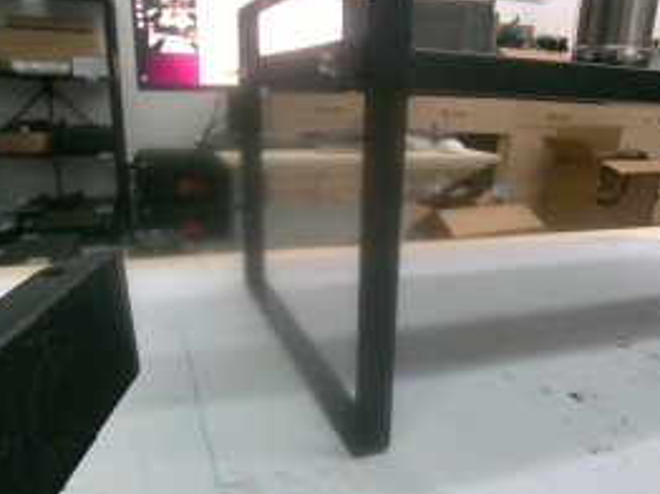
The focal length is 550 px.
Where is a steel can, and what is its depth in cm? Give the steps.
Pixel: (615, 6)
Opposite edges: (584, 1), (657, 7)
Apparent size = √((657 − 584)² + (7 − 1)²) = 73 px
Actual size ≈ 3.8 cm
Distance from the camera = focal length × actual size / apparent size = 550 × 3.8 / 73 = 28.6 cm
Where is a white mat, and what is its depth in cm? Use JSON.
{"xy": [517, 427], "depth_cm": 23.3}
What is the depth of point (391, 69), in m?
0.168
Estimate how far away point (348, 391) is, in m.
0.252
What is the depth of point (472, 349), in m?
0.304
